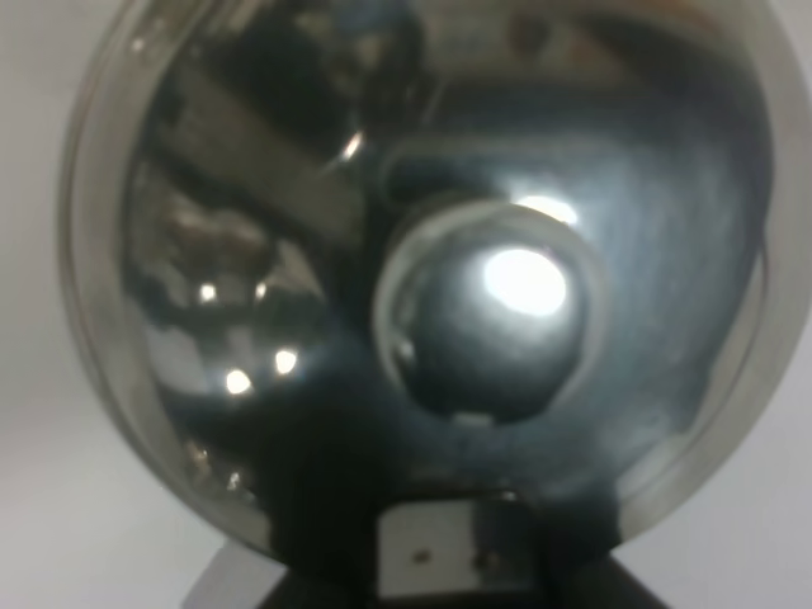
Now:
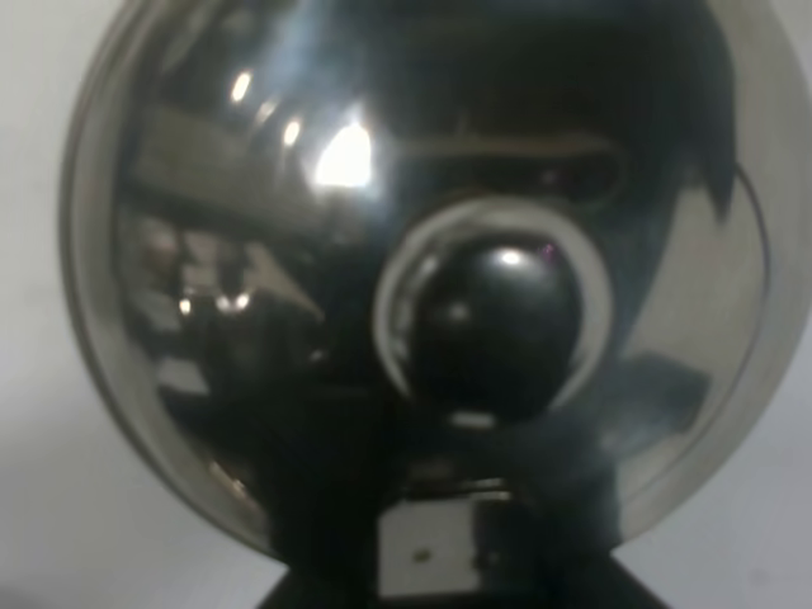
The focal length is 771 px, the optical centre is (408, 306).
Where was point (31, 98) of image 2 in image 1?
out of view
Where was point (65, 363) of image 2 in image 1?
out of view
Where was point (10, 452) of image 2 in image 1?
out of view
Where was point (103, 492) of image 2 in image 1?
out of view
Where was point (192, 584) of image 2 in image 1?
out of view
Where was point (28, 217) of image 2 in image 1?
out of view
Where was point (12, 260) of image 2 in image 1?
out of view
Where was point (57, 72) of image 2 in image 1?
out of view
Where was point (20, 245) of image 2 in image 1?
out of view
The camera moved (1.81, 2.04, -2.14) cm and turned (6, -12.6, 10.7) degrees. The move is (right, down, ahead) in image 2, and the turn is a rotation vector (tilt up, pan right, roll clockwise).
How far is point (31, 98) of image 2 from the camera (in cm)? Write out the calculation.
In image 1: out of view, so can't triangulate
Estimated depth ≈ 18.0 cm
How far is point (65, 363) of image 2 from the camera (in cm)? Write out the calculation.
In image 1: out of view, so can't triangulate
Estimated depth ≈ 21.6 cm
